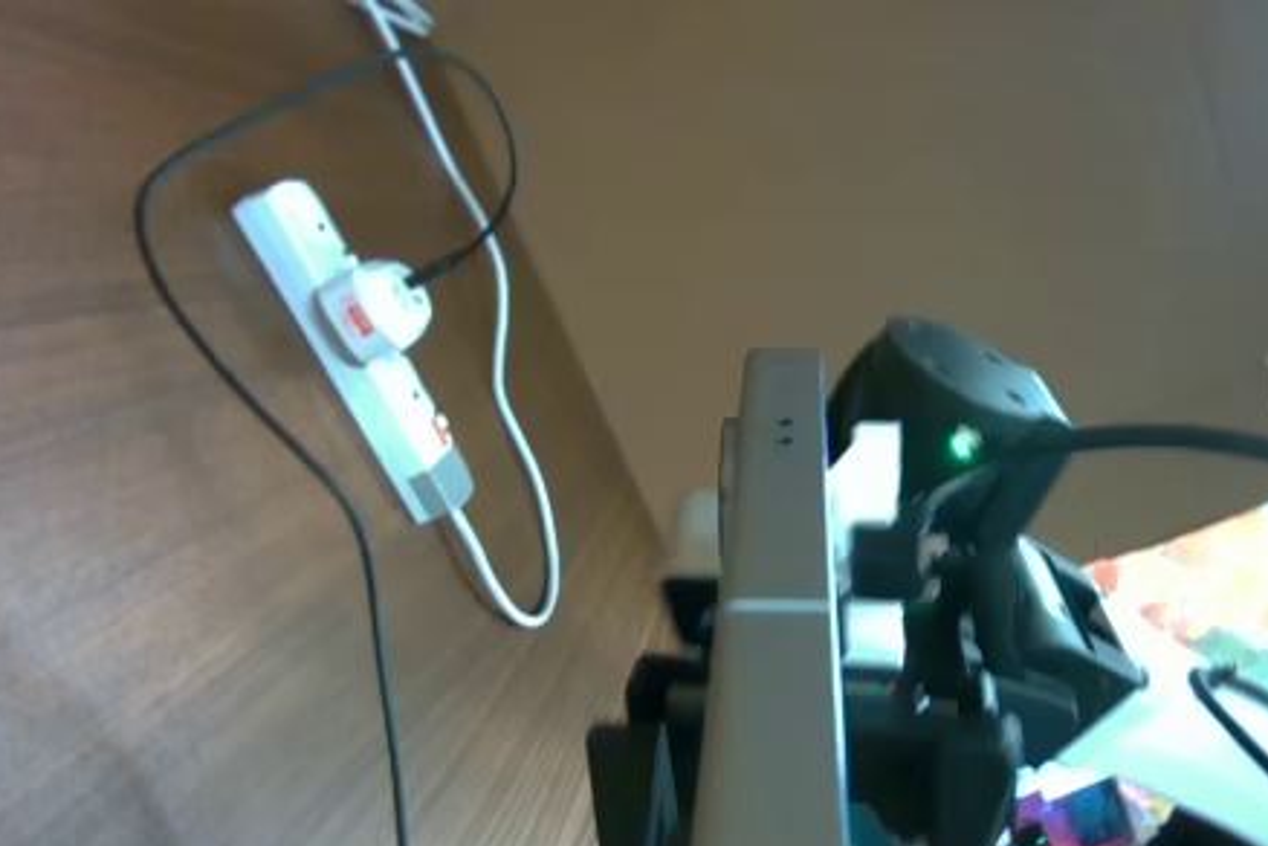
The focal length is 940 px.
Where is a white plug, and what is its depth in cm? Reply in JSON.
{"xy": [374, 308], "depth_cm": 50.0}
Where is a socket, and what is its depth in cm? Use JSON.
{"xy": [285, 218], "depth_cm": 49.4}
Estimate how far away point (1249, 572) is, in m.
2.473
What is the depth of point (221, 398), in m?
0.441
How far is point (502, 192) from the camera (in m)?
0.890
